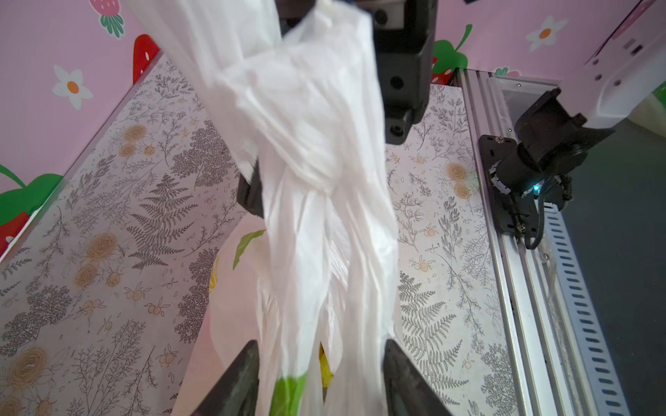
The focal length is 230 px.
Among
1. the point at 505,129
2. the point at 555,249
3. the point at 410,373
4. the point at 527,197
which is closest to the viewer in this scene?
the point at 410,373

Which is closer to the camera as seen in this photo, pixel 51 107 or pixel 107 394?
pixel 107 394

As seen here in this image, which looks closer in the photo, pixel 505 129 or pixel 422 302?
pixel 422 302

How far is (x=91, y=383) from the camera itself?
27.7 centimetres

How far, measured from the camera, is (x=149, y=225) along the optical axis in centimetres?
36.5

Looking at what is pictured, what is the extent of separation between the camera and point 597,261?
1.196ft

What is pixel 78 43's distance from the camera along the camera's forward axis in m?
0.416

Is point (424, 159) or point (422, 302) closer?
point (422, 302)

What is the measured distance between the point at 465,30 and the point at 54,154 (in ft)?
2.698

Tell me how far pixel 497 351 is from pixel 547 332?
81mm

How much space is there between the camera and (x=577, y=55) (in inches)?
20.32

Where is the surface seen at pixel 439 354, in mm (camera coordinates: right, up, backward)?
(153, -167, -305)

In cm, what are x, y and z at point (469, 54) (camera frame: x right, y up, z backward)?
(34.1, 35.6, -54.1)

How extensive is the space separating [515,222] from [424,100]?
0.376 metres

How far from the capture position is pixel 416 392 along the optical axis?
0.065 meters

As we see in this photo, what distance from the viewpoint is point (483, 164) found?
43.9 cm

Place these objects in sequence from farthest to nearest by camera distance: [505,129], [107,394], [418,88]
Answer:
[505,129] → [107,394] → [418,88]

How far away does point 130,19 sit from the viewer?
0.504m

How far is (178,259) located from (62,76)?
1.224ft

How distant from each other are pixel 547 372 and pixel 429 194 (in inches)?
10.73

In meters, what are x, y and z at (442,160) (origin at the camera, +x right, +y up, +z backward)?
(0.228, 0.103, -0.444)

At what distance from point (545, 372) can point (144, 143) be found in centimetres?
71.3

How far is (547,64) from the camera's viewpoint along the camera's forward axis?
53.6 centimetres
